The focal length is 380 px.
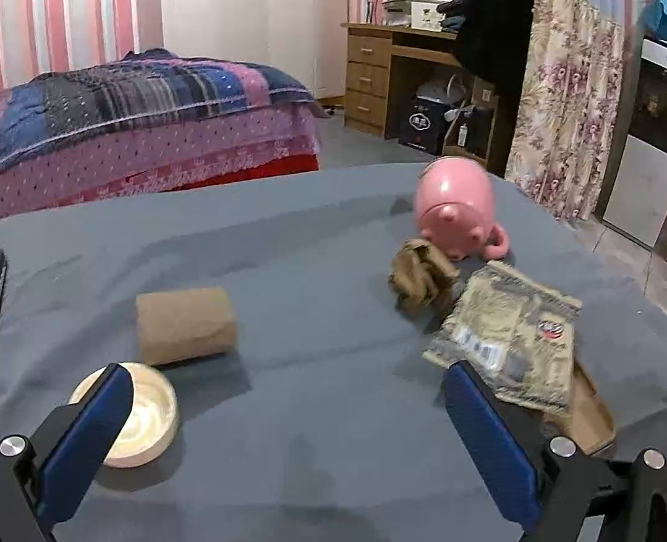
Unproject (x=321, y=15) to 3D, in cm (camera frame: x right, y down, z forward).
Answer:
(-3.3, -200.3, 252.1)

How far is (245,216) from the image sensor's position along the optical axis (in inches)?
13.42

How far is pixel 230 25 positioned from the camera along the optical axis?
213.0 cm

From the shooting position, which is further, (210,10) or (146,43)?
(146,43)

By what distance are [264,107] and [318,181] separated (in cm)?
83.2

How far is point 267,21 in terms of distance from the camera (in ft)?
7.508

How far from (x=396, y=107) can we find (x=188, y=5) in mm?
1498

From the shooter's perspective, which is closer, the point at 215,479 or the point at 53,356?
the point at 215,479

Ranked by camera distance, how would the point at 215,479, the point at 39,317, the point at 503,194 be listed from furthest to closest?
the point at 503,194 → the point at 39,317 → the point at 215,479

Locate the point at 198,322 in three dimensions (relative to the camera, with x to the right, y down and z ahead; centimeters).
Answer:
(-7.3, 2.8, 19.9)

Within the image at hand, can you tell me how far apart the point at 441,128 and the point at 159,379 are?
221.6 centimetres

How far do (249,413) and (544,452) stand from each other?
0.530 ft

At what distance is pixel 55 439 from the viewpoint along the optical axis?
6.2 cm

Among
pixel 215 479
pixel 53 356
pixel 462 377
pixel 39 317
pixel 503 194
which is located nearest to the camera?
pixel 462 377

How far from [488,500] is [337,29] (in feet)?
10.728

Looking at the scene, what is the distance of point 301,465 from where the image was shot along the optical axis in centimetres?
17.3

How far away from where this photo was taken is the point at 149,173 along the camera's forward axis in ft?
3.187

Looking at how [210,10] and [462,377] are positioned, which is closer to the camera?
[462,377]

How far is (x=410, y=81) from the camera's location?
2.179 m

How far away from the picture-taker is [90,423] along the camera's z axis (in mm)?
75

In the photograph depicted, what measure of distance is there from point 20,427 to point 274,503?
0.505 ft

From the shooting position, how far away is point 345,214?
0.355m

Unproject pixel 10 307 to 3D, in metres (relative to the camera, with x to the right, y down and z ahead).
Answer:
(-0.254, 0.032, 0.223)
